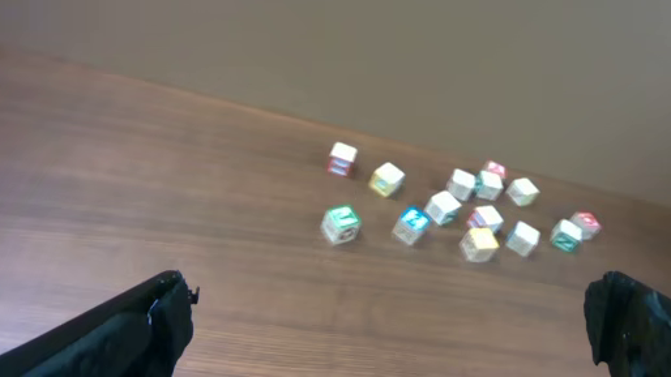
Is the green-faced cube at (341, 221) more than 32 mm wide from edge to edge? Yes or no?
yes
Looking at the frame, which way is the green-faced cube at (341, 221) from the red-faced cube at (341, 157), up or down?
down
